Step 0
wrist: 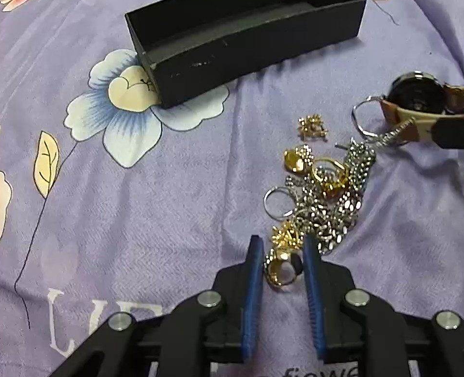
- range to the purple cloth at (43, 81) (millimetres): 237
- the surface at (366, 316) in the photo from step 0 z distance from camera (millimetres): 69
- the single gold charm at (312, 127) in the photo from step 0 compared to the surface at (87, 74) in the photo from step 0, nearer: single gold charm at (312, 127) in the photo from step 0
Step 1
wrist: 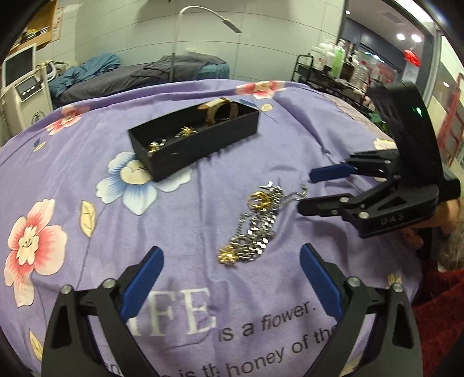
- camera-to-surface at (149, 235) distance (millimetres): 154
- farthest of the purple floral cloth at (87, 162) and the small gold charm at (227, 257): purple floral cloth
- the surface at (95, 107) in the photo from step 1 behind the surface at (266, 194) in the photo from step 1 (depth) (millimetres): 162
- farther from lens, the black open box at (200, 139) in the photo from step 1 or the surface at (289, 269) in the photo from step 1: black open box at (200, 139) in the photo from step 1
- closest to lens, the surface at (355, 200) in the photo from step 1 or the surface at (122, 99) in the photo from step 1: surface at (355, 200) in the photo from step 1
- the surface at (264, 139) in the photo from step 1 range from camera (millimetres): 284
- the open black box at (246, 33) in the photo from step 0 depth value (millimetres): 186
